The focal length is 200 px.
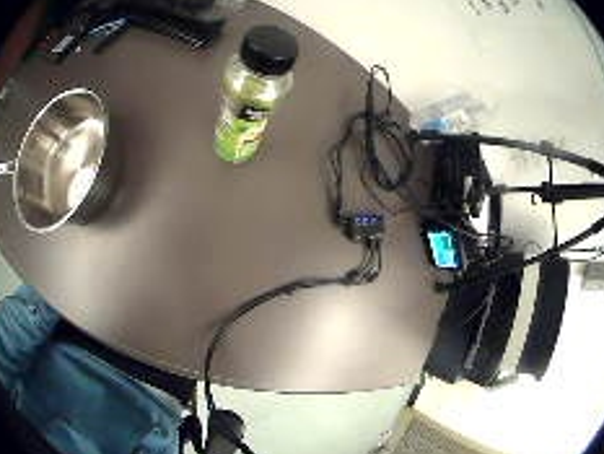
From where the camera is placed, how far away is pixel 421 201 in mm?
455

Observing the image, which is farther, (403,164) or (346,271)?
(403,164)

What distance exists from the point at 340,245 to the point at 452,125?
0.438 meters

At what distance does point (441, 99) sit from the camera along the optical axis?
37.8 cm

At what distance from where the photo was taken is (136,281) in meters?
0.199

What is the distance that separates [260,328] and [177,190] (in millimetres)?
231

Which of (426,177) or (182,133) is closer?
(182,133)

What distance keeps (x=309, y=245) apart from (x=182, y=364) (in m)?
0.269

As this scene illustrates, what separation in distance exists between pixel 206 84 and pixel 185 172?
153 millimetres

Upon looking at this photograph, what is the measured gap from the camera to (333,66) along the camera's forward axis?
365 millimetres

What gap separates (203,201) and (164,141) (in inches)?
4.13

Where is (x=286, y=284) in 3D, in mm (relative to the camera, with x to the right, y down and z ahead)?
(-24, 88, 295)

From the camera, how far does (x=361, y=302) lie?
0.352m

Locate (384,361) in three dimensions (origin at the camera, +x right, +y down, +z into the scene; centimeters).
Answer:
(19.0, 30.7, 36.6)

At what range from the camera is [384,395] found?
1.218 m

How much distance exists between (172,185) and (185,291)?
0.471 ft

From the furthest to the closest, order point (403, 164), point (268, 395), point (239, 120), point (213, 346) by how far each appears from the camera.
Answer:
1. point (268, 395)
2. point (403, 164)
3. point (213, 346)
4. point (239, 120)

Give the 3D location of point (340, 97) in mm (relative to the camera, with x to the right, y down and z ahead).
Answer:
(83, -279, 369)

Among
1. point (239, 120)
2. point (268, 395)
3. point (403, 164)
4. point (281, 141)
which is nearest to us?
point (239, 120)

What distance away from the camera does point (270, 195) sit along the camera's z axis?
29.5cm

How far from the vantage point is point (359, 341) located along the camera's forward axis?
34.2 cm

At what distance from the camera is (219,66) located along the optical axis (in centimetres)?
25.5

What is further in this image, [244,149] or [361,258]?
[361,258]
